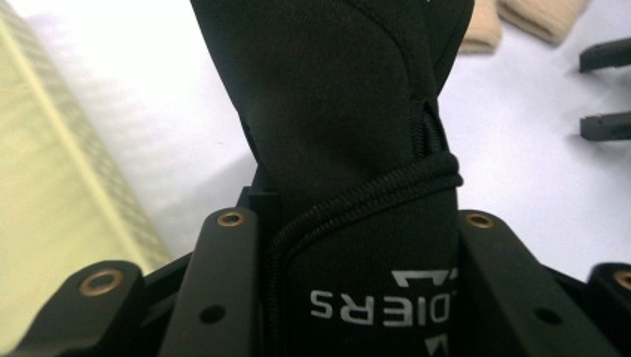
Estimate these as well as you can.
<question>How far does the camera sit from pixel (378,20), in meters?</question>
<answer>About 0.068 m.</answer>
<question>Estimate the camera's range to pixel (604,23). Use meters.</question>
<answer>About 0.305 m.</answer>
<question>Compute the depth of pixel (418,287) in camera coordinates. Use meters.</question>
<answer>About 0.064 m.</answer>
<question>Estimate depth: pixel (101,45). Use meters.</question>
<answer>About 0.255 m.</answer>
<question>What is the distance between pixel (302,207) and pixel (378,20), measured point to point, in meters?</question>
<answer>About 0.044 m.</answer>
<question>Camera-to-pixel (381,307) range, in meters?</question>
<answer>About 0.065 m.</answer>
